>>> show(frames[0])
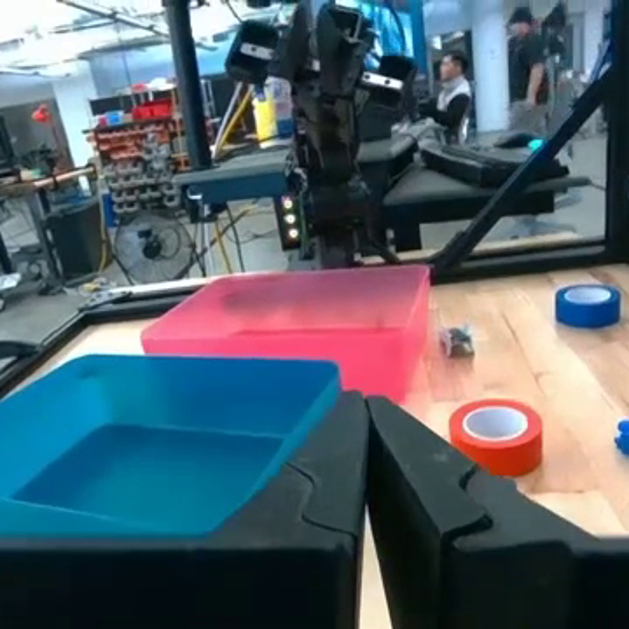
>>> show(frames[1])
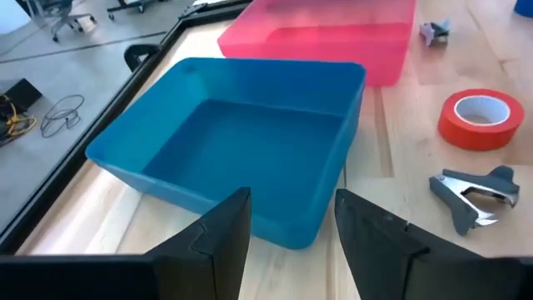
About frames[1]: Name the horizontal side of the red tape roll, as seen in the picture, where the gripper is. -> left
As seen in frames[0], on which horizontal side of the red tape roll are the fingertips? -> left
